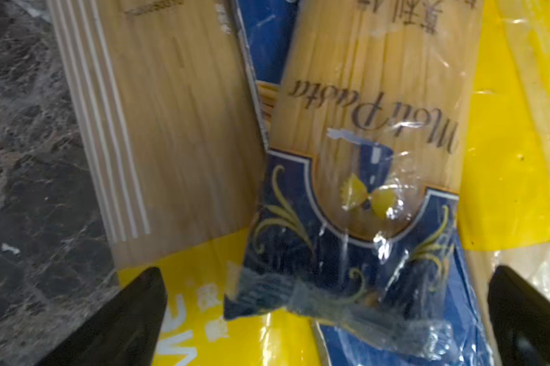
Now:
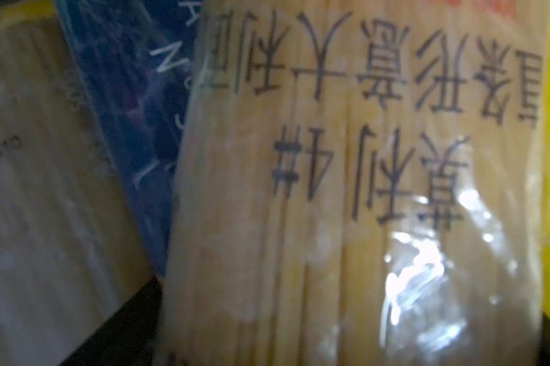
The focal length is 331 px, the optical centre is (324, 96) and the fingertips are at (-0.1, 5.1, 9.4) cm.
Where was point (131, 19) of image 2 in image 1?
out of view
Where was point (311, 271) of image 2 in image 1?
[373, 40]
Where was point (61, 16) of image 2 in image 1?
out of view
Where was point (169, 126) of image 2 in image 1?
out of view
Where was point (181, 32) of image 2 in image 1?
out of view
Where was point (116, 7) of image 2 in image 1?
out of view
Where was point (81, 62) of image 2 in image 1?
out of view
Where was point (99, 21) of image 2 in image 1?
out of view
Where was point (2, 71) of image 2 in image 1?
out of view
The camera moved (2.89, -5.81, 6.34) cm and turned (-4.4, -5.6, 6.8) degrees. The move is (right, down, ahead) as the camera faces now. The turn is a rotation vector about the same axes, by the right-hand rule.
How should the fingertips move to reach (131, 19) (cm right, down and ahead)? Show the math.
Same point in image 1: out of view, so can't triangulate
Estimated depth ≈ 8.4 cm
Right of the camera ≈ -4.9 cm
Down from the camera ≈ -1.8 cm
Offset = (right, down, depth) − fingertips = (-4.9, -1.8, 8.4) − (-0.1, 5.1, 9.4) = (-4.8, -6.9, -1.0) cm
Between the fingers? no
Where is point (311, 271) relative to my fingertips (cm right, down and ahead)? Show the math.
Same point in image 1: (373, 40)
Lens distortion: small
Without the rotation = (373, 40) rotated by (4.4, 5.6, -6.8) degrees = (399, 5)
Shift in y = 5 − 271 = -266 px
Pixels from centre = 5 − 96 = -91 px
Depth = (focal length × move down − pixels from centre × move ahead) ÷ shift = (331 × (-5.81) − (-91) × 6.34) ÷ (-266) = (-1923.11 − (-576.94)) ÷ (-266) = -1346.17 ÷ (-266) = 5.1 cm
Right of the camera ≈ -0.2 cm
Down from the camera ≈ 2.5 cm
Offset = (right, down, depth) − fingertips = (-0.2, 2.5, 5.1) − (-0.1, 5.1, 9.4) = (-0.1, -2.6, -4.3) cm
Between the fingers? no
